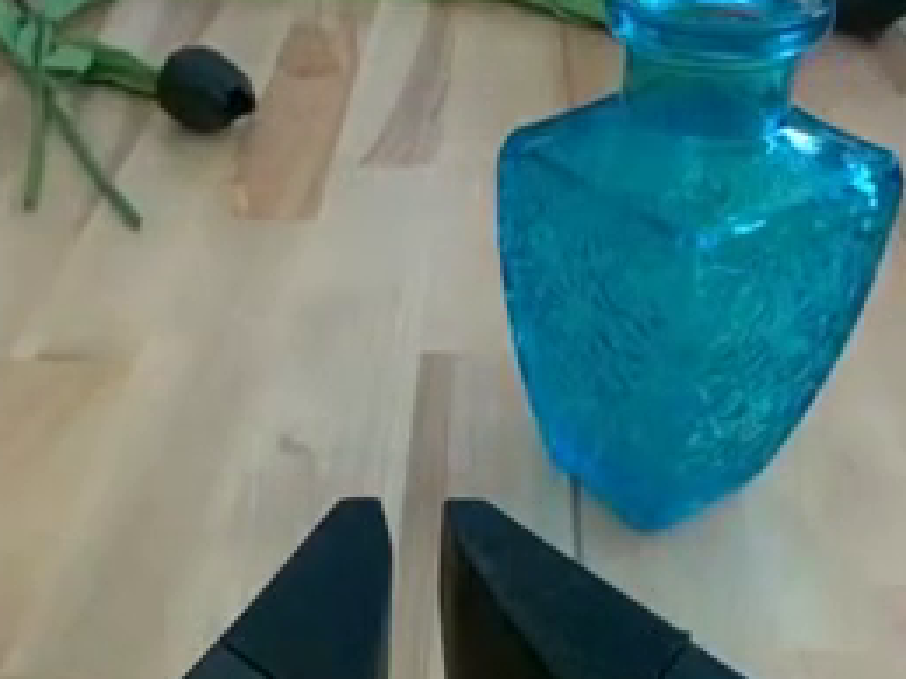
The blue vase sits 9 inches from the camera.
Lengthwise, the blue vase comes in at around 5 inches.
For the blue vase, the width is 3 inches.
